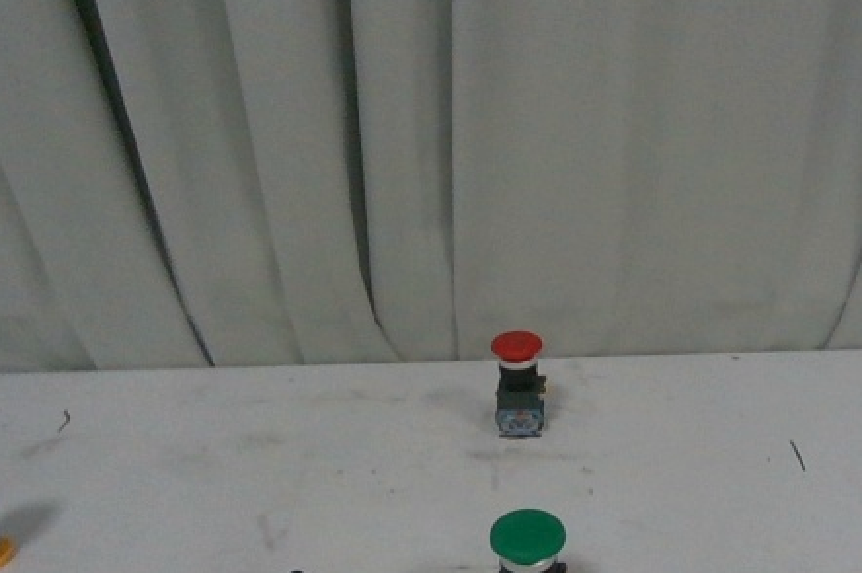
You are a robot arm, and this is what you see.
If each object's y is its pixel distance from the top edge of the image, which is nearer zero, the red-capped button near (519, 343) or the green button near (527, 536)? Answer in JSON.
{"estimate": "the red-capped button"}

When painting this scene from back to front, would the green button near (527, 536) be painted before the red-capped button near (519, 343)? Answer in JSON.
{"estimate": "no"}

